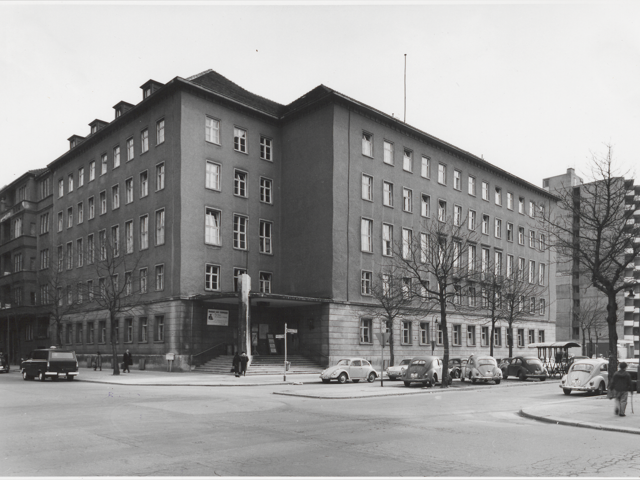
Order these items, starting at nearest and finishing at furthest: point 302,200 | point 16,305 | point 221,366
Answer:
point 221,366
point 302,200
point 16,305

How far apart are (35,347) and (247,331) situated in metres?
34.4

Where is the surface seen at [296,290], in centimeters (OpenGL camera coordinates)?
(-174, -374, -4768)

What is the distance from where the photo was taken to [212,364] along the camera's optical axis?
136 feet

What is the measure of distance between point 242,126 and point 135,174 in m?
9.10

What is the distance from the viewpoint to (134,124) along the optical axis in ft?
163

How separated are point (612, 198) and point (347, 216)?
82.8 ft

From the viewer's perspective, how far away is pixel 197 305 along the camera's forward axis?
42.8 meters

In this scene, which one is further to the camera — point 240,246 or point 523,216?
point 523,216

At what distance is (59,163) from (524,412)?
54.4m

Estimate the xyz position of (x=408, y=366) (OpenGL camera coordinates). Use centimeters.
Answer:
(420, -598, -3034)

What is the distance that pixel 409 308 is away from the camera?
48.3m

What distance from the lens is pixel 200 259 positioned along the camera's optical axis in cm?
4369

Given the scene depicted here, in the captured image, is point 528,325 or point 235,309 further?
point 528,325

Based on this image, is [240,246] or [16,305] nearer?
[240,246]

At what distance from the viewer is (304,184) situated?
157ft

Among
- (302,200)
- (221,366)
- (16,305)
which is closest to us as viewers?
(221,366)

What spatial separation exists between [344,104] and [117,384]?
2634 cm

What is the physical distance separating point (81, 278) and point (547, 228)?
135 feet

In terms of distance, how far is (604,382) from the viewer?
24993 mm

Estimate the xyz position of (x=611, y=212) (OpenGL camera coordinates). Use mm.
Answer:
(11113, 1049, -24400)

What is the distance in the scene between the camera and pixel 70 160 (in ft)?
196

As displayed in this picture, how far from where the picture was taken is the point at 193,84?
43.8m
